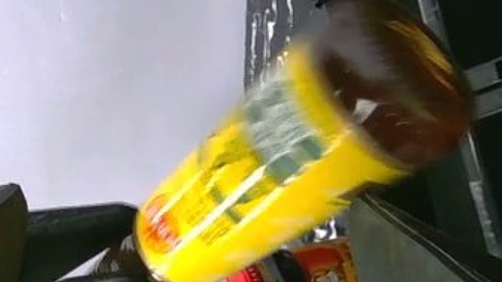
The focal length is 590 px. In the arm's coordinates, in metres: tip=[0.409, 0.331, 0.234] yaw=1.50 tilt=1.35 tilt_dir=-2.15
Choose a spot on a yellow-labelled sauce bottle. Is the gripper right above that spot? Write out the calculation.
Yellow-labelled sauce bottle: pixel (366, 102)
Going straight down, the gripper lands at: (224, 193)
Error right in the image ≈ 0.024 m
Error up in the image ≈ 0.031 m
Image right, in the arm's axes = (cos(yaw), sin(yaw)) = (cos(1.50), sin(1.50)) = (0.071, 0.997)
Image up, in the arm's axes = (-sin(yaw), cos(yaw)) = (-0.997, 0.071)
Move = error right × image right + error up × image up = 0.024 × (0.071, 0.997) + 0.031 × (-0.997, 0.071) = (-0.029, 0.026) m
Target = tip + move = (0.409, 0.331) + (-0.029, 0.026) = (0.380, 0.357) m
Distance to move = √((-0.029)² + 0.026²) = 0.039 m
Lined up (within 0.02 m)? 0.039 ≥ 0.02, so no
